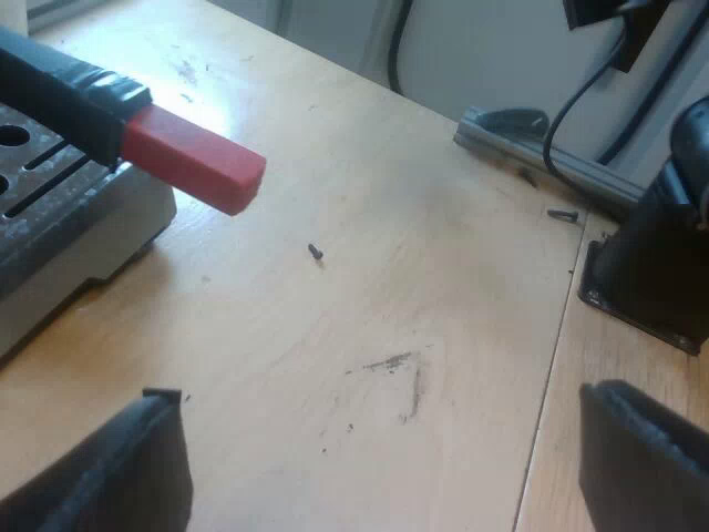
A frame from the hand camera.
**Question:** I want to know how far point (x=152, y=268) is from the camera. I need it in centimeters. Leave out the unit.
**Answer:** 39

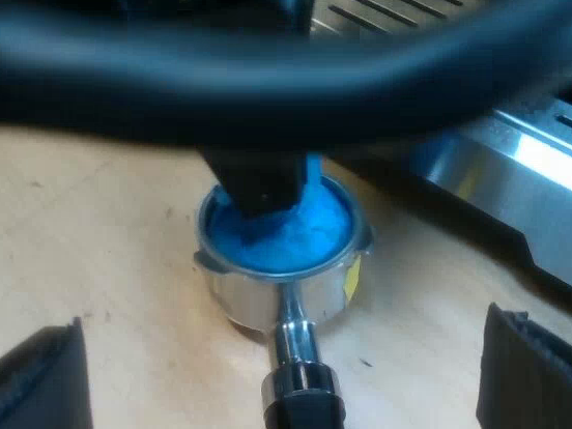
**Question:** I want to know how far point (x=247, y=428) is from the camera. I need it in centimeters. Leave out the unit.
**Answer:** 22

